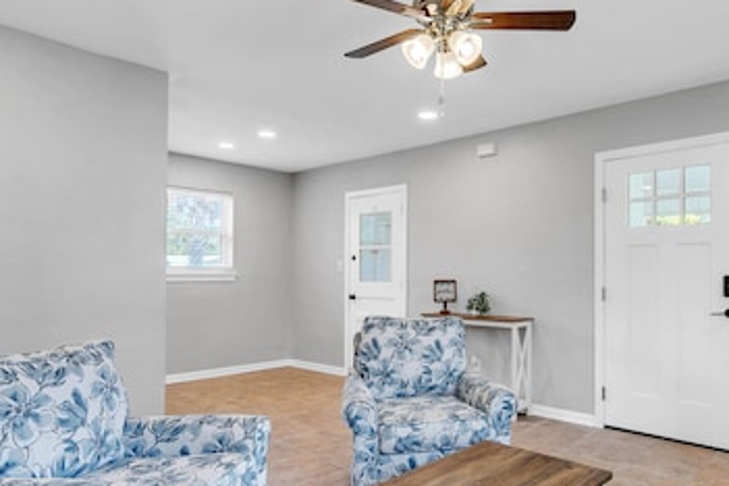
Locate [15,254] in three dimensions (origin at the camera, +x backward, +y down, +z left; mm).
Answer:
(-3106, 72, 1862)

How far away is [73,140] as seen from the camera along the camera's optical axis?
10.9ft

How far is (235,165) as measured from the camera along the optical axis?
647cm

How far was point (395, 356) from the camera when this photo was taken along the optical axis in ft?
10.4

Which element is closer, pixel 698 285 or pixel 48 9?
pixel 48 9

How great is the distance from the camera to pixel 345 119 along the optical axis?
4590 mm

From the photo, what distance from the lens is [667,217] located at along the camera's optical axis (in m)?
3.64

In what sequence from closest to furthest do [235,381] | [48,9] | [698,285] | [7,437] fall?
1. [7,437]
2. [48,9]
3. [698,285]
4. [235,381]

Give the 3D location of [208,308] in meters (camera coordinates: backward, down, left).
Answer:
(-6.19, 0.75, 1.70)

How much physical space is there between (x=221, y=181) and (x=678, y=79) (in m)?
4.73

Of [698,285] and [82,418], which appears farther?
[698,285]

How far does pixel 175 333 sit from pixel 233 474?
4250 millimetres

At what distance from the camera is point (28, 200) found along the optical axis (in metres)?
3.15

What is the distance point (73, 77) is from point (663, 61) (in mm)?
3508

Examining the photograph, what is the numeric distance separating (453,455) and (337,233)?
14.4ft

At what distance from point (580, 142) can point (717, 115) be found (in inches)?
38.3

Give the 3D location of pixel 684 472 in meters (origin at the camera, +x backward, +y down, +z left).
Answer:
(-2.99, 1.38, -1.92)

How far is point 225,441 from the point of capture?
7.17 feet

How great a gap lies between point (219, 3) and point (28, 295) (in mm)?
1887

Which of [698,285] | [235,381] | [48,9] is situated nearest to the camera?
[48,9]

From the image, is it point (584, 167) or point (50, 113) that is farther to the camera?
point (584, 167)

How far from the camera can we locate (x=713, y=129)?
3.45m

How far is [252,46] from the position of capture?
3224 mm
